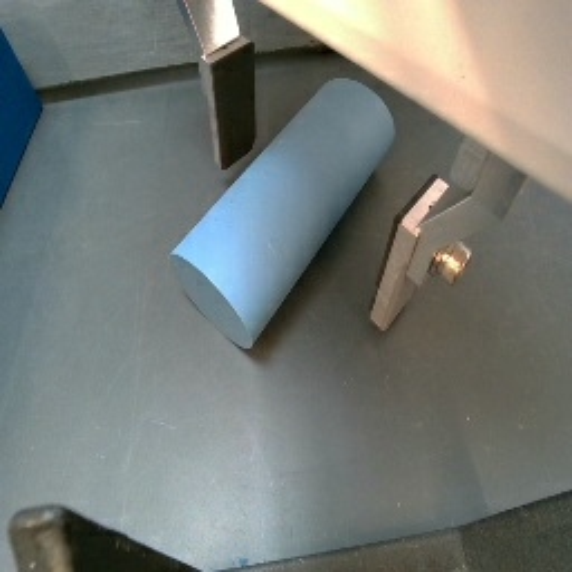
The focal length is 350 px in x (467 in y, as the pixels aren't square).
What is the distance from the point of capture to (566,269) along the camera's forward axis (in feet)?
0.452

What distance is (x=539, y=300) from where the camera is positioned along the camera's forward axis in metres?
0.133

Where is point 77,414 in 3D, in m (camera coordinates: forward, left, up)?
(0.127, 0.074, -0.035)

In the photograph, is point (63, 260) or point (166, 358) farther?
point (63, 260)

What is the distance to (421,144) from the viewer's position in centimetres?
17.8

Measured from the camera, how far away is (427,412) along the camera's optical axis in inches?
4.62

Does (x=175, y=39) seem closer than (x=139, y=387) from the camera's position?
No

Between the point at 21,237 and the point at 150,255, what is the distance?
0.071 metres

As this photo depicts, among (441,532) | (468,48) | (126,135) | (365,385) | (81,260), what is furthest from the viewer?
(126,135)

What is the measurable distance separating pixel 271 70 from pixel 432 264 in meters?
0.162

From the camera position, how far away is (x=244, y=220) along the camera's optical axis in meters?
0.124

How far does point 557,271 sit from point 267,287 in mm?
116

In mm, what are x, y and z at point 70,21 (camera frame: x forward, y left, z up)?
(214, 129, 124)

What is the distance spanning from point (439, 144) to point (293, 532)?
6.02 inches

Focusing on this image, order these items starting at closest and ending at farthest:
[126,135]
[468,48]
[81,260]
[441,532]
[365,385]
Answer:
1. [468,48]
2. [441,532]
3. [365,385]
4. [81,260]
5. [126,135]

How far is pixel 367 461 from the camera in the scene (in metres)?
0.112

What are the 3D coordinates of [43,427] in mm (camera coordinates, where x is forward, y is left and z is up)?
(126, 86, -38)

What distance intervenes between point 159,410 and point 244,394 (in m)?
0.031

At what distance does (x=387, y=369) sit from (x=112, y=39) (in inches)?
8.59

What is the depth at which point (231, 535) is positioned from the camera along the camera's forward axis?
0.106m

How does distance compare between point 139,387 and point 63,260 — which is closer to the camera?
point 139,387

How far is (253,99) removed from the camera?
6.02 inches

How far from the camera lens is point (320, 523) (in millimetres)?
105
